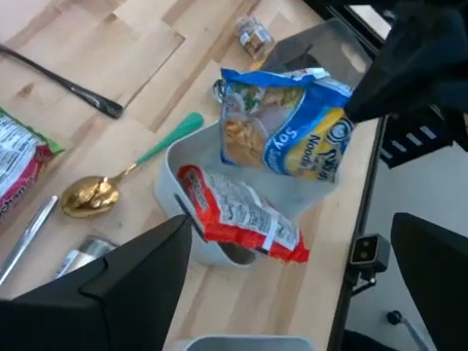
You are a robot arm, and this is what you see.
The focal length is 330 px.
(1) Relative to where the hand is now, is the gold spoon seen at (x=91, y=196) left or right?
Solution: Left
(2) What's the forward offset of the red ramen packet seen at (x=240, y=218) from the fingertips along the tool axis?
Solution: 16 centimetres
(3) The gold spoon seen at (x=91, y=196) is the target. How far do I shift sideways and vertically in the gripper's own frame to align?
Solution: Left: 17 centimetres, then down: 8 centimetres
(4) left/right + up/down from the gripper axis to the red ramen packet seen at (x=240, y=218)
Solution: Left: 3 centimetres, then down: 9 centimetres
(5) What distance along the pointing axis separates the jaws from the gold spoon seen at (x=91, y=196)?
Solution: 19 centimetres
